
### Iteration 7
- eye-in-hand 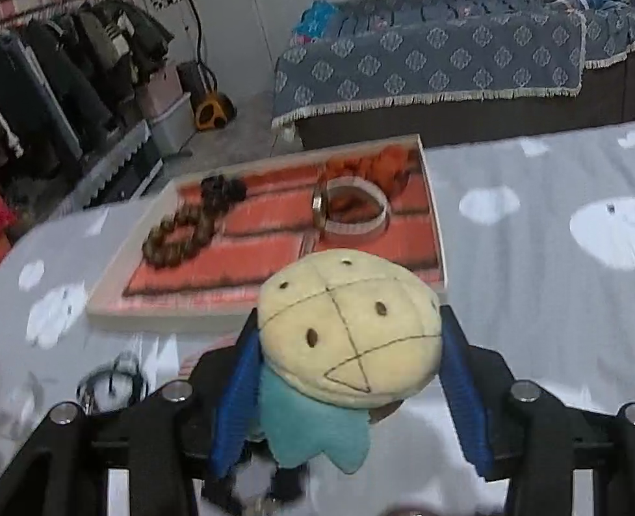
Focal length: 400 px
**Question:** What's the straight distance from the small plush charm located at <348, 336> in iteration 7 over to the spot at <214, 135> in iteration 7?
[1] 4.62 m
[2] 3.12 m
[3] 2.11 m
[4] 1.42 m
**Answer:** 2


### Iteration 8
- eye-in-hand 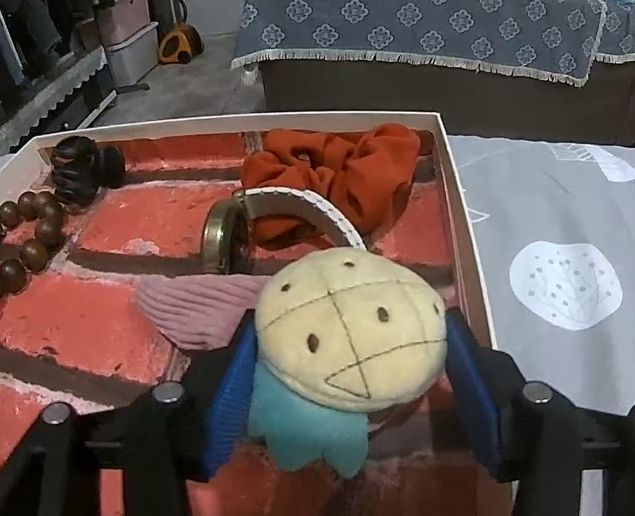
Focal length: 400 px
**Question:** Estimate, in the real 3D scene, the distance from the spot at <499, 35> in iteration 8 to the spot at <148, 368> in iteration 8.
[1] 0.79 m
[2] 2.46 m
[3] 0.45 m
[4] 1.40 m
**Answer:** 4

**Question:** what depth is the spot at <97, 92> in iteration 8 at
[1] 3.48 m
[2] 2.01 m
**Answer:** 2

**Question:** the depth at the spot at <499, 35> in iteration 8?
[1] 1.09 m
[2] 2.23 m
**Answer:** 1

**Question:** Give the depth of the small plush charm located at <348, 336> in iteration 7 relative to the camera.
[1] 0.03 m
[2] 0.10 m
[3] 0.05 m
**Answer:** 2

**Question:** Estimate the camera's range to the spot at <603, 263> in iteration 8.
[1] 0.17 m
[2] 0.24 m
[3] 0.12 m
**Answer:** 1

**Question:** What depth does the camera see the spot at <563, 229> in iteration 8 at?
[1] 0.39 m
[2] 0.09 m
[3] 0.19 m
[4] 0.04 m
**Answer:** 3

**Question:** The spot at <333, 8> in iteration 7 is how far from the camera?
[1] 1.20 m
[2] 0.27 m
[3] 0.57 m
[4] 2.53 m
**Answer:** 4

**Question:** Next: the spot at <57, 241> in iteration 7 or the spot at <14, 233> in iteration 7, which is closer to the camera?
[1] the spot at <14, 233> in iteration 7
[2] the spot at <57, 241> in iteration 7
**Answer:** 2

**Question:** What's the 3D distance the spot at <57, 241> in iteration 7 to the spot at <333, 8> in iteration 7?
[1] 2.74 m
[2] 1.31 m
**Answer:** 1

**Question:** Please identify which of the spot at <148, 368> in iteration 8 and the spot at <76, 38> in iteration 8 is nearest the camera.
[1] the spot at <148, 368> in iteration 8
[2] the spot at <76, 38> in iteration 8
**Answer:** 1

